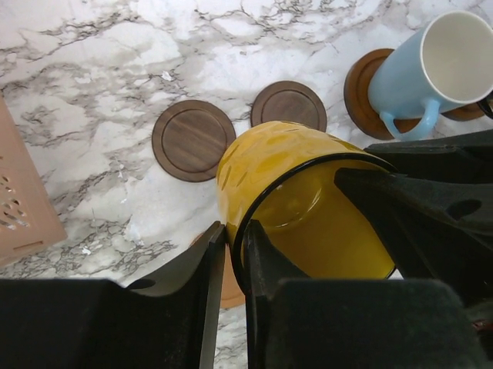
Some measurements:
How far forward of the tool tip is the blue cup at (439, 72), along the tool axis?
1) 14.5 cm
2) 22.0 cm
3) 9.5 cm
=> 2) 22.0 cm
Side offset from my fingertips to the yellow cup at (276, 172)?
=> right by 1.8 cm
How much left-right adjustment before the fingers are lined up with the blue cup at (439, 72)?
1) right by 21.5 cm
2) left by 21.5 cm
=> 1) right by 21.5 cm
